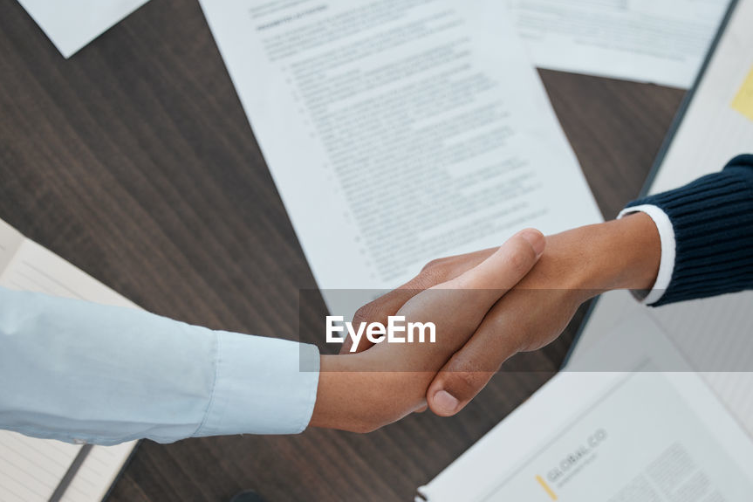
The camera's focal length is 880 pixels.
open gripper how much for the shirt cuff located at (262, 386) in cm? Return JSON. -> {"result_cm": 6.6}
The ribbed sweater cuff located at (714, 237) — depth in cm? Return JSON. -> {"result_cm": 60.7}
